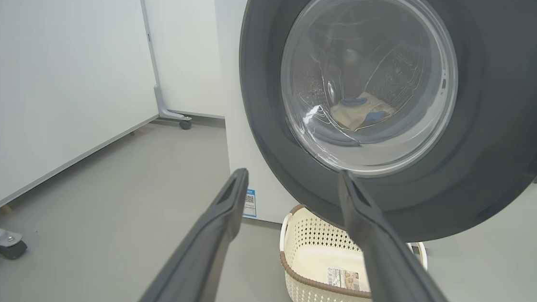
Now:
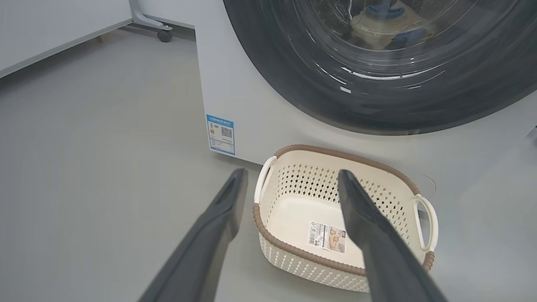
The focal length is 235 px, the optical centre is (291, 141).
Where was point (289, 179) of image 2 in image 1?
[304, 232]
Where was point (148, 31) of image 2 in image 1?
[171, 122]
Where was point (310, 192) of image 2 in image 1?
[323, 242]
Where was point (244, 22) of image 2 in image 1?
[262, 123]
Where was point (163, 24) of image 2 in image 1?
[184, 115]
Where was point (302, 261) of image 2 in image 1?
[324, 294]
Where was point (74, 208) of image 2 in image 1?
[129, 277]
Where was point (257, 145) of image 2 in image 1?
[274, 207]
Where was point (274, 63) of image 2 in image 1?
[284, 146]
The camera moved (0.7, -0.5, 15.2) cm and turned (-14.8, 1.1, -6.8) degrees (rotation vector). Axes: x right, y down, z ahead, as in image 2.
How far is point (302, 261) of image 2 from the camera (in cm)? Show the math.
Match in image 1: (324, 294)
Lens distortion: small
Without the rotation = (324, 294) rotated by (14.8, -1.1, 6.8) degrees = (303, 221)
Disparity in y = 221 − 261 = -40 px
Pixels from centre = 221 − 141 = 80 px
Depth = (focal length × move down − pixels from centre × move ahead) / disparity = (235 × (-0.5) − 80 × 15.2) / (-40) = (-117.5 − 1216) / (-40) = -1333.5 / (-40) = 33.3 cm
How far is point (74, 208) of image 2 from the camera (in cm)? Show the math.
Match in image 1: (129, 277)
Lens distortion: too large to triangulate
Depth by eye ≈ 46.6 cm
